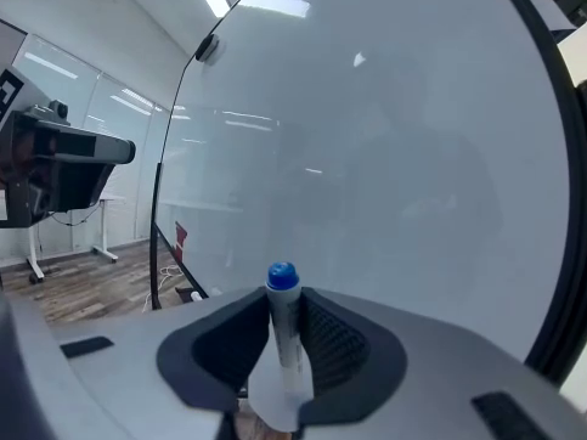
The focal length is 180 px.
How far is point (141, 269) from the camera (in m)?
1.802
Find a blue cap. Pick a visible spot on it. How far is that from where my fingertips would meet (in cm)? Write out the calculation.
Where the fingertips would meet: at (272, 283), depth ≈ 10.7 cm
Blue cap: at (283, 277), depth ≈ 9.4 cm
Ahead = object depth - fingertip depth = 9.4 - 10.7 = -1.3 cm
Right of the fingertips ≈ 0.7 cm
Down from the fingertips ≈ -0.9 cm
Straight-line distance = sqrt(ahead^2 + right^2 + down^2) = sqrt((-1.3)^2 + 0.7^2 + (-0.9)^2) = 1.7 cm
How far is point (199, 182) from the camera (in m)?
0.406
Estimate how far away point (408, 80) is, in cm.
11.8
